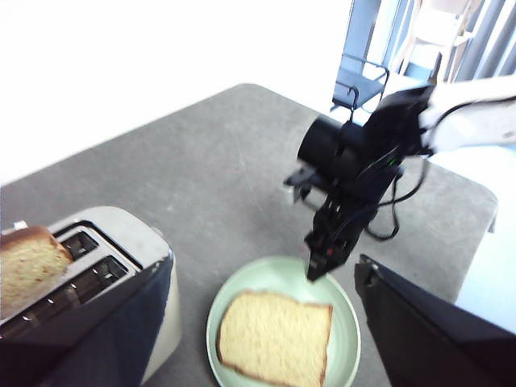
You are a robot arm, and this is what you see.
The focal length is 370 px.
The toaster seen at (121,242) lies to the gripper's left.
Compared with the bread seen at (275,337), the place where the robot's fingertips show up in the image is higher.
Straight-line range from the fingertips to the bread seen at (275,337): 41.4 cm.
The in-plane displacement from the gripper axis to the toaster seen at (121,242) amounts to 16.4 cm left and 12.8 cm down.
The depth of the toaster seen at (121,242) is 42.1 cm.
